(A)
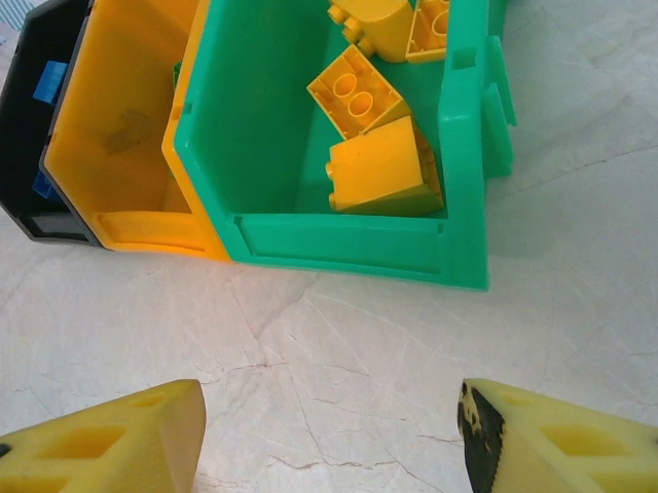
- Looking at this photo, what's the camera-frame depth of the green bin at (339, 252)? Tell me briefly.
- Approximately 16.5 centimeters.
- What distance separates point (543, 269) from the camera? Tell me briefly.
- Depth: 15.7 centimeters.
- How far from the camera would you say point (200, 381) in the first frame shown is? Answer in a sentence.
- Point (200, 381) in the first frame shown sits about 24.0 centimeters away.
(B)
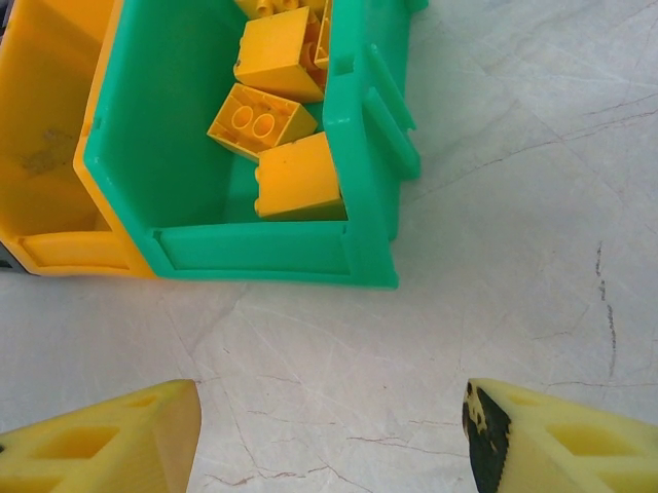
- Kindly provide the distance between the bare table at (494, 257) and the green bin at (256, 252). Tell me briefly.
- I get 9.4 centimeters.
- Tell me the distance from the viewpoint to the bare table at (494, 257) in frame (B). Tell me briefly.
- Somewhere near 15.8 centimeters.
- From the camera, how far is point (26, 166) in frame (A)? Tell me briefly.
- 32.2 centimeters from the camera.
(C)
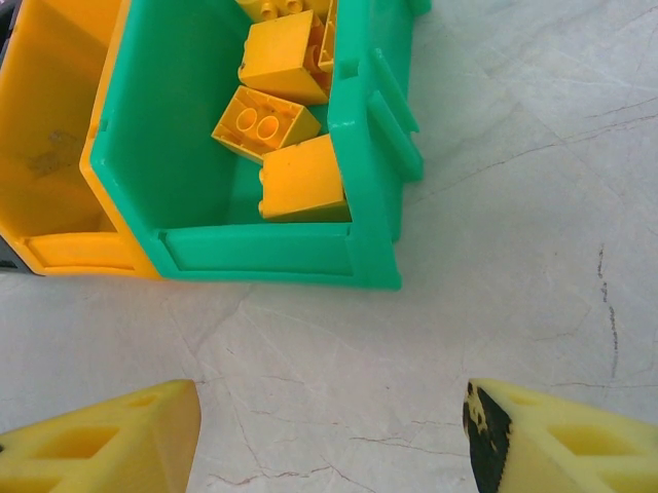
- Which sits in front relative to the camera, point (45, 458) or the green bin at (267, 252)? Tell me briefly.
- Point (45, 458), it seems.
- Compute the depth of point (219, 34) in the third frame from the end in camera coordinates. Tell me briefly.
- Close to 17.3 centimeters.
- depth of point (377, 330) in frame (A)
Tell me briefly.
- It's about 18.8 centimeters away.
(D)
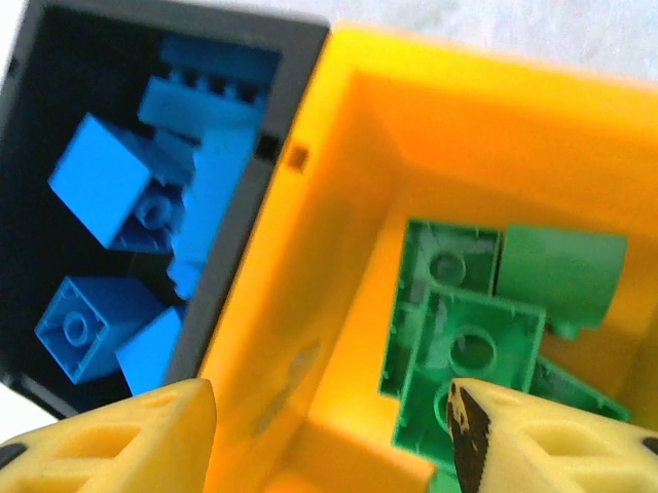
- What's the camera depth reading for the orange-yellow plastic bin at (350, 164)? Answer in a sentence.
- The camera is 11.4 centimeters from the orange-yellow plastic bin at (350, 164).
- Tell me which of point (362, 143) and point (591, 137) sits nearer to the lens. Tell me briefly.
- That's point (591, 137).
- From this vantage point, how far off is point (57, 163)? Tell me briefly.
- It's about 15.6 centimeters away.
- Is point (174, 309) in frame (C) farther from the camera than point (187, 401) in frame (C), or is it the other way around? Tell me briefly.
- Point (174, 309) in frame (C) is more distant.
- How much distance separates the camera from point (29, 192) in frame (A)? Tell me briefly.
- 32.4 centimeters from the camera.
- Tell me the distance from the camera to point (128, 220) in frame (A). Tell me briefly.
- That's 23.8 centimeters.
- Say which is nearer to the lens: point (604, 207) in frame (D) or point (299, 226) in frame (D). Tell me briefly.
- Point (299, 226) in frame (D) is closest.
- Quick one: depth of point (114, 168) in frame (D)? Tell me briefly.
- Looks like 14.0 centimeters.
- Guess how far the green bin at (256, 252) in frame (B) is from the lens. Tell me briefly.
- I'd estimate 16.3 centimeters.
